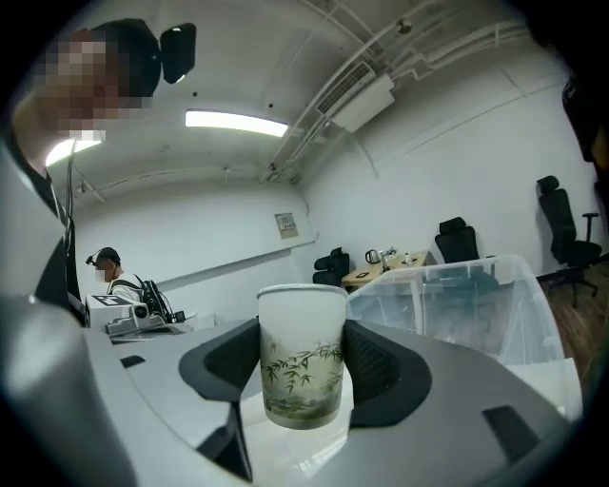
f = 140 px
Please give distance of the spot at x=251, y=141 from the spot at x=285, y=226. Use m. 1.73 m.
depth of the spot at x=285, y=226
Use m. 2.97 m.
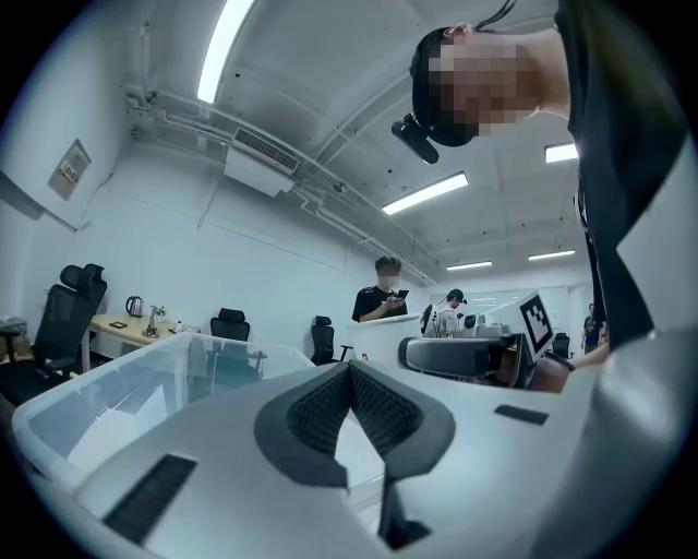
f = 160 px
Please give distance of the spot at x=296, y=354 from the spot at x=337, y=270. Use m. 2.69 m.
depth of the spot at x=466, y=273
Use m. 4.82 m.
